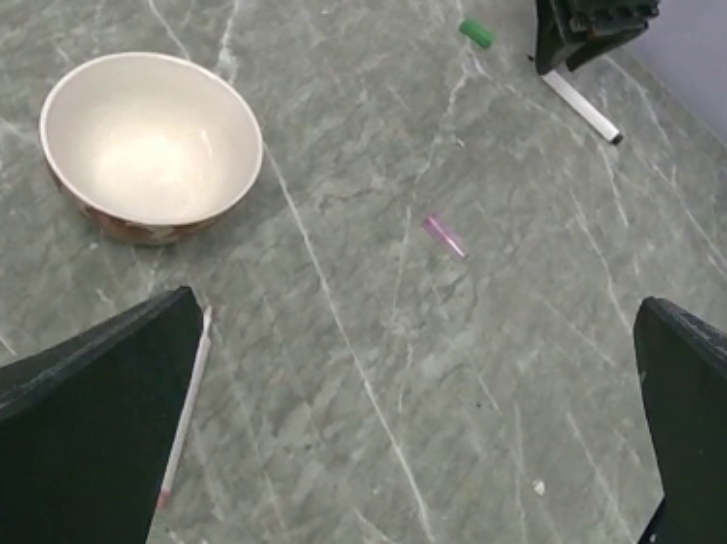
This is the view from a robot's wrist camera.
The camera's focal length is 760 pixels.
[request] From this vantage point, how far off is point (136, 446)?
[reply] 12.6 centimeters
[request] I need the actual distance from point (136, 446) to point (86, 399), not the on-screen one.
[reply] 2.0 centimeters
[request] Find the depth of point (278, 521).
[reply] 41.8 centimeters
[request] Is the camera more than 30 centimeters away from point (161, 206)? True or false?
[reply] true
